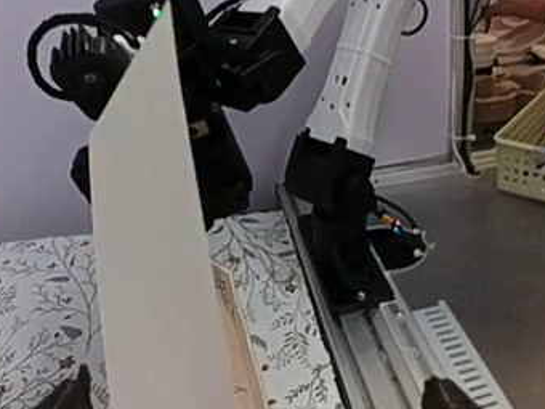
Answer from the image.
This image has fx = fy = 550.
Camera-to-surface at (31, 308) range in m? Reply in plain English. It's about 0.592 m away.
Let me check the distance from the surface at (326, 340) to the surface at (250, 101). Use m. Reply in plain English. I'd say 0.251 m.
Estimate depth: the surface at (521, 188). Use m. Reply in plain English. About 0.708 m from the camera.
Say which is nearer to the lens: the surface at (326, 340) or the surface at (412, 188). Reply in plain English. The surface at (326, 340) is nearer the lens.
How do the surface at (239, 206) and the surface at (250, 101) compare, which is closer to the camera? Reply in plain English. The surface at (239, 206) is closer to the camera.
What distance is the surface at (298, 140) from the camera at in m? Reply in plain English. Its depth is about 0.570 m.
